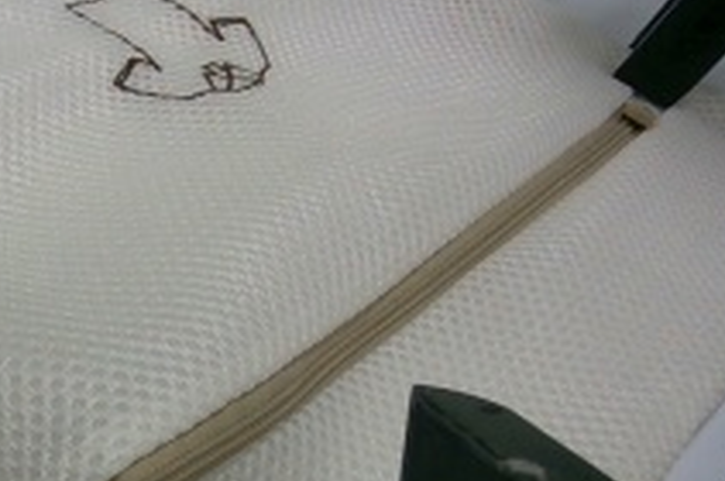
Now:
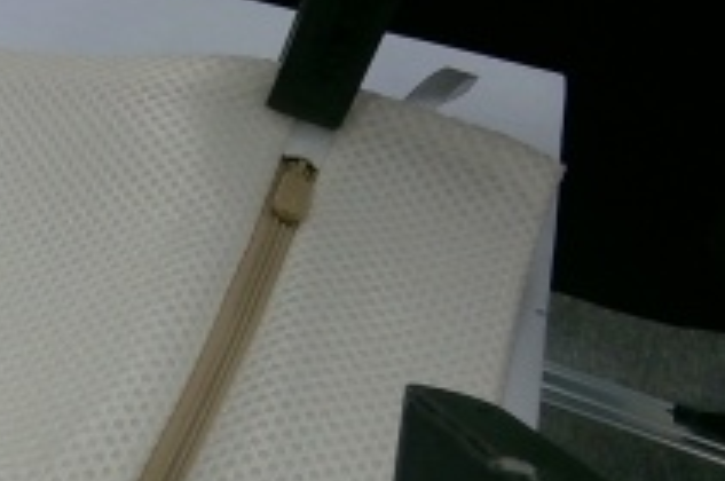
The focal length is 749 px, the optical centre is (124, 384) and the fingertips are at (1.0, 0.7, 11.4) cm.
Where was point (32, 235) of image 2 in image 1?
[409, 55]
